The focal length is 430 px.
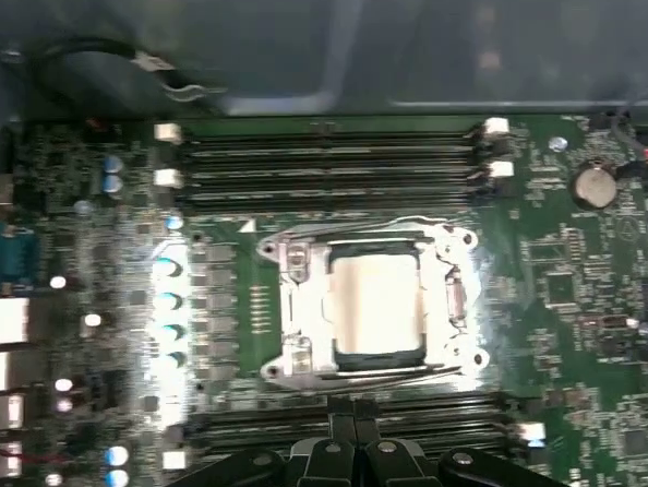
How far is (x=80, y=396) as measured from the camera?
0.596 ft

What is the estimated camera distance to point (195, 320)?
0.195 metres

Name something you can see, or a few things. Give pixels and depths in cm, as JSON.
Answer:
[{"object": "cpu", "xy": [375, 304], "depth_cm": 19.4}, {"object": "motherboard socket", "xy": [286, 311], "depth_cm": 19.5}]

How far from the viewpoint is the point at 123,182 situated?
0.645 ft

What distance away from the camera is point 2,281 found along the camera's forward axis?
0.184m

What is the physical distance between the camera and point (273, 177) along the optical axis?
204 millimetres

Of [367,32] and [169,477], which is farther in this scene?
[169,477]

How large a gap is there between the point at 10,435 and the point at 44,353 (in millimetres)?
33

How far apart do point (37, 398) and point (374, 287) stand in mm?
153

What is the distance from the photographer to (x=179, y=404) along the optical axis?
190 mm

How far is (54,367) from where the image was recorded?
0.187 meters

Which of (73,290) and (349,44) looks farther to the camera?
(73,290)

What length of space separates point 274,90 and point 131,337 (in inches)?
5.05

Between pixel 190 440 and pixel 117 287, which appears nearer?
pixel 190 440

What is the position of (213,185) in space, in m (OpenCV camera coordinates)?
(-0.051, -0.027, 0.201)

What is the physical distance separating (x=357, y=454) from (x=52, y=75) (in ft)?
0.559

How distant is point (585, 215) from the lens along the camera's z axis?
0.216 m

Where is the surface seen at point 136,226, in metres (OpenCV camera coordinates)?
(-0.086, -0.008, 0.199)
